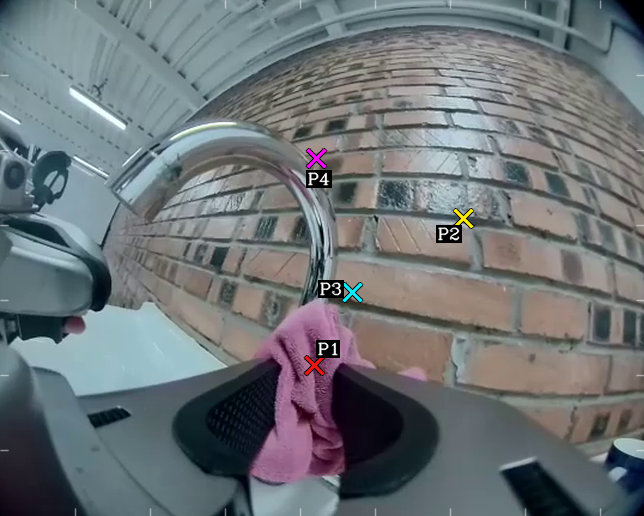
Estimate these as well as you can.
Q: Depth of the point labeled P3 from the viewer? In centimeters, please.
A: 20.6 cm
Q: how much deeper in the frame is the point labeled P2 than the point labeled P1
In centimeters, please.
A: 9.4 cm
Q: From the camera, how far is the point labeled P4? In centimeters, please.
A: 31.0 cm
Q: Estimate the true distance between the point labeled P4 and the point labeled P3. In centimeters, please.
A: 24.9 cm
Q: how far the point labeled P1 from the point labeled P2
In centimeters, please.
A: 22.7 cm
